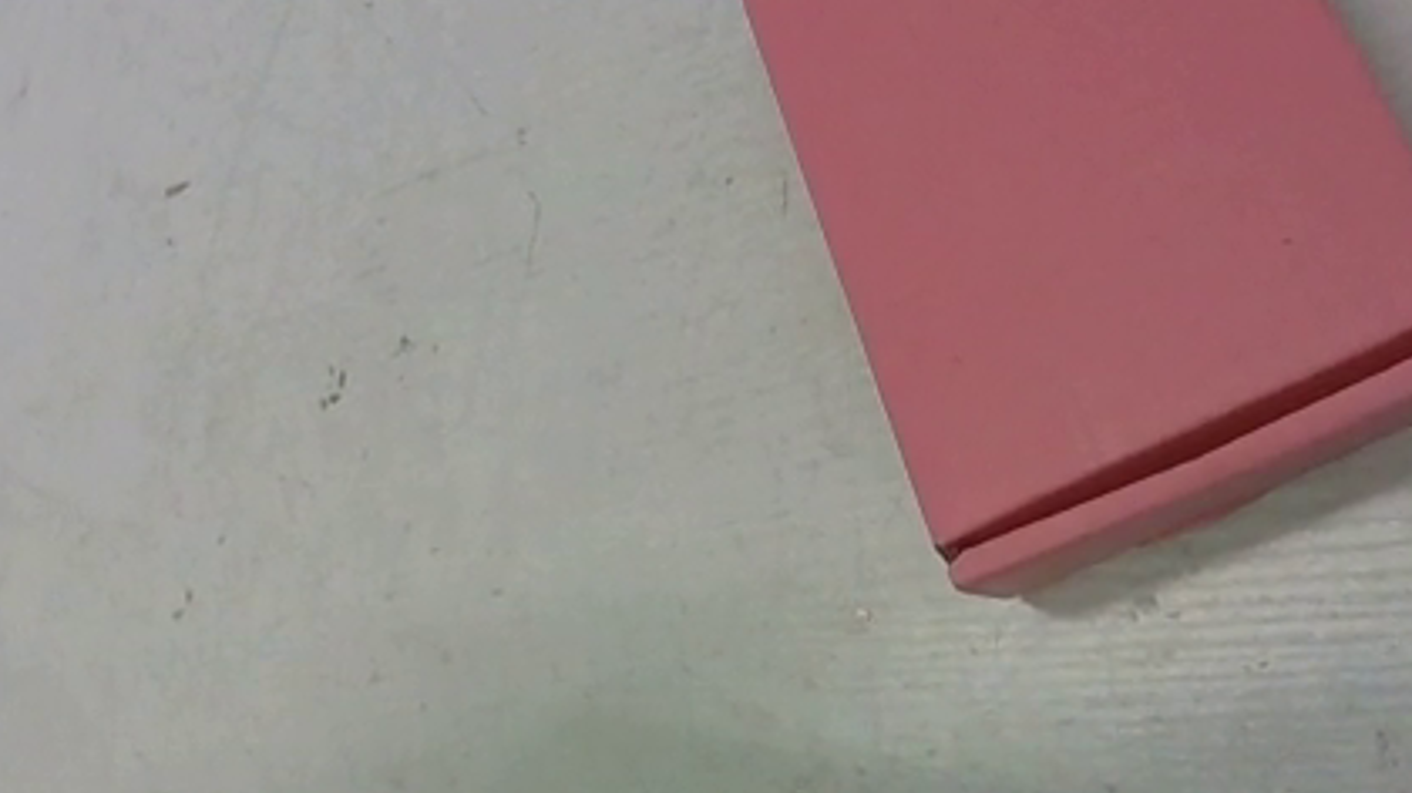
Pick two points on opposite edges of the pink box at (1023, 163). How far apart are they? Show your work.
True size ~ 7.7 cm
Endpoints: (834, 252), (1337, 18)
Size in pixels = sqrt((1337 - 834)**2 + (252 - 18)**2) = 555 px
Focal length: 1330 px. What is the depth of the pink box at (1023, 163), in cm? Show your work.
Depth = focal length * true size / size in pixels = 1330 * 7.7 / 555 = 18.5 cm
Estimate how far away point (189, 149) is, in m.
0.381
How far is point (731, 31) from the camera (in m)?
0.265
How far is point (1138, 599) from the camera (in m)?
0.200
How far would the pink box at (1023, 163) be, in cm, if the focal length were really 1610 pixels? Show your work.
Depth = focal length * true size / size in pixels = 1610 * 7.7 / 555 = 22.3 cm
